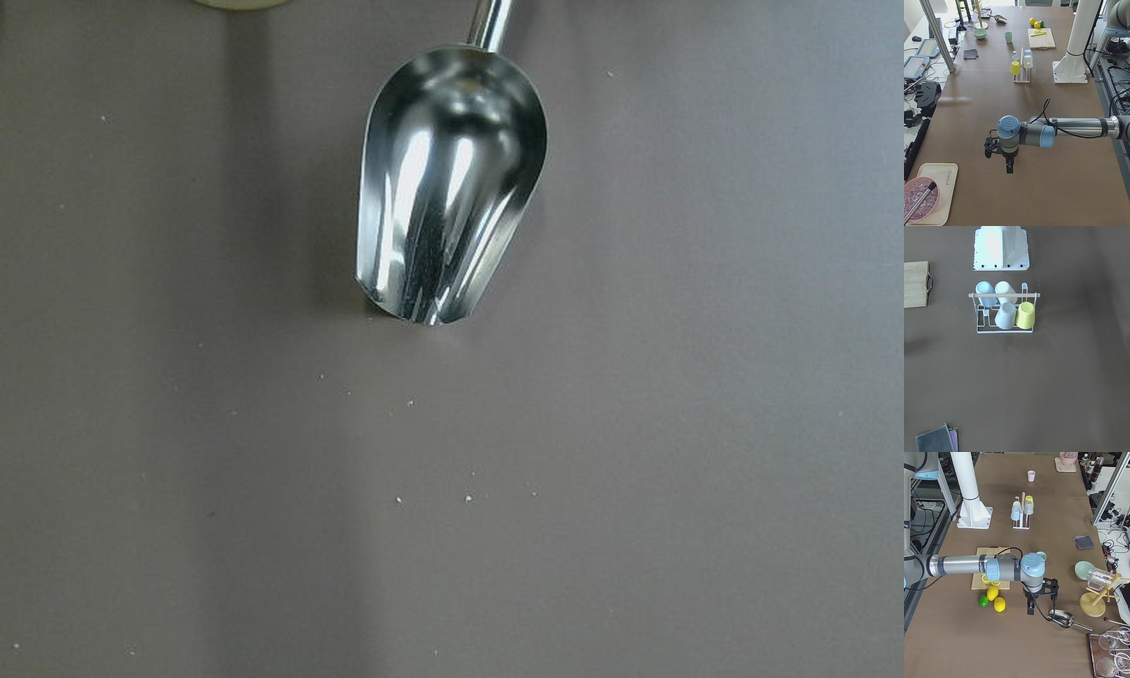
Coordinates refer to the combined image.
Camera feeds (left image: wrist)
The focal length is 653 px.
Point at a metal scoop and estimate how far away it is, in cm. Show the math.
Location: (445, 200)
Opposite edges: (363, 149), (540, 171)
Apparent size = √((540 - 363)² + (171 - 149)²) = 178 px
Real size ≈ 9.5 cm
Depth = focal length × real size / apparent size = 653 × 9.5 / 178 = 34.9 cm
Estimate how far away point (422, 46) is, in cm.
39.1
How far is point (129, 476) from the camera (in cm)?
37.2
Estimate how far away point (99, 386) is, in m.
0.375
